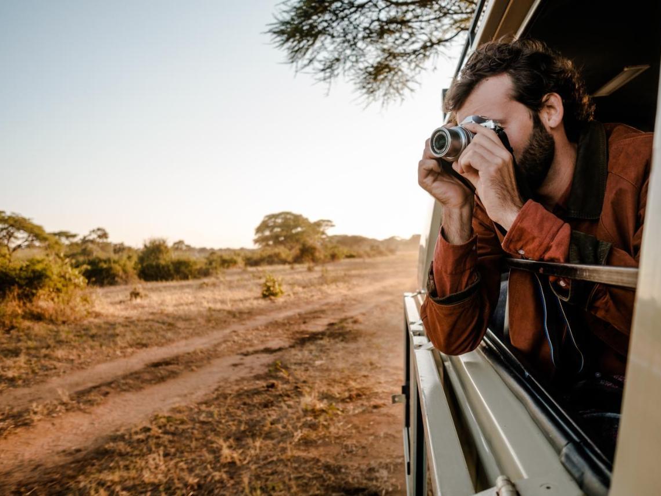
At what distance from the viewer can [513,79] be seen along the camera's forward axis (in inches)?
54.6

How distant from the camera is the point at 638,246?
3.15 feet

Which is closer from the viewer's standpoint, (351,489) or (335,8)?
(351,489)

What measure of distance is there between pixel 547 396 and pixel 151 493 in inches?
109

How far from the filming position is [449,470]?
29.1 inches

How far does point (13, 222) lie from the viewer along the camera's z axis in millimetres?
20711

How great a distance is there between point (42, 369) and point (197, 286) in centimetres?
827

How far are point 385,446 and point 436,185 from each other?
2.33 metres

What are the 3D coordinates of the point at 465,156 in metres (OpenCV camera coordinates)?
(0.42, -0.28, 1.16)

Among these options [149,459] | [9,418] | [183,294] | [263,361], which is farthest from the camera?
[183,294]

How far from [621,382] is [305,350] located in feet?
16.1

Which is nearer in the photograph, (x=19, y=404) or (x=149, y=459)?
(x=149, y=459)

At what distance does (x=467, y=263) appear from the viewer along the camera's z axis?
1373mm

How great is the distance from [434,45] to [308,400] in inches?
167

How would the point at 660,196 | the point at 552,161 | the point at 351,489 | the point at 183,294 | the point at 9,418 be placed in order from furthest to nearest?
the point at 183,294 → the point at 9,418 → the point at 351,489 → the point at 552,161 → the point at 660,196

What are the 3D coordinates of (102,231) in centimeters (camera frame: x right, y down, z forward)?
(-1850, -136, 3140)

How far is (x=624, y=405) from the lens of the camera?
0.34 m

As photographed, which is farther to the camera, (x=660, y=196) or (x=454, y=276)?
(x=454, y=276)

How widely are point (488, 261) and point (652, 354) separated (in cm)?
127

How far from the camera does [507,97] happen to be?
138 cm

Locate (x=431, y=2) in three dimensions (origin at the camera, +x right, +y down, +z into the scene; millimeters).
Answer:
(1072, -2595, 3949)

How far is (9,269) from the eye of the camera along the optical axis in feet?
25.1

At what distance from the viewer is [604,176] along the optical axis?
1.08 m
